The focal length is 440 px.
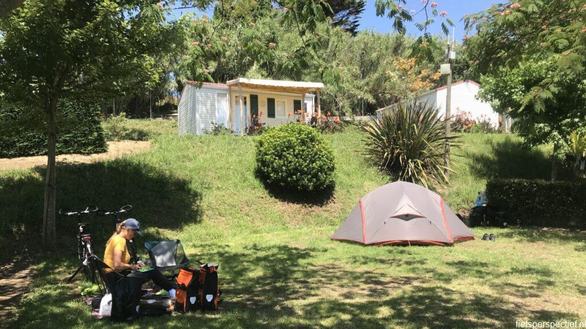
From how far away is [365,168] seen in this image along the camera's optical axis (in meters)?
16.7

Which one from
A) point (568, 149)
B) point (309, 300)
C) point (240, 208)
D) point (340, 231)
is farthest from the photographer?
point (568, 149)

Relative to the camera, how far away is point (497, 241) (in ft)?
33.9

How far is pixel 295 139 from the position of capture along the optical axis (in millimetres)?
13336

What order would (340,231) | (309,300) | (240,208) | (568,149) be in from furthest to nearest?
1. (568,149)
2. (240,208)
3. (340,231)
4. (309,300)

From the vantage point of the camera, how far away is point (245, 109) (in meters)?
22.6

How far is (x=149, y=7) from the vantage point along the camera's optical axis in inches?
252

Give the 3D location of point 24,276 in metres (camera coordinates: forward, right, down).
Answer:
(7.47, -4.58, 1.92)

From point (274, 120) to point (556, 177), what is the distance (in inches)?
522

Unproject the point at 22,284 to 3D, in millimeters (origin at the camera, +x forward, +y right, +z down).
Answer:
(6969, -4306, 1914)

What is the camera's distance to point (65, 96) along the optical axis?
370 inches

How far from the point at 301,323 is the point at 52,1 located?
7.12 meters

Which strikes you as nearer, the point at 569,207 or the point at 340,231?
the point at 340,231

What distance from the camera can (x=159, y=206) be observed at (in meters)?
11.9

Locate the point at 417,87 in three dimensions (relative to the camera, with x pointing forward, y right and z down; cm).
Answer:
(3612, 1025, -639)

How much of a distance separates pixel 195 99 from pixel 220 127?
196cm

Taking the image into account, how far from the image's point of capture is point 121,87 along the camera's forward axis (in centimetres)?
970

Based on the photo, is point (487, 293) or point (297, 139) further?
point (297, 139)

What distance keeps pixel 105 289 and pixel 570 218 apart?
1296 cm

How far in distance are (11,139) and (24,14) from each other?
3855mm

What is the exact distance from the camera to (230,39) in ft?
93.0

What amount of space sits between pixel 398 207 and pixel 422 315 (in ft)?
16.8
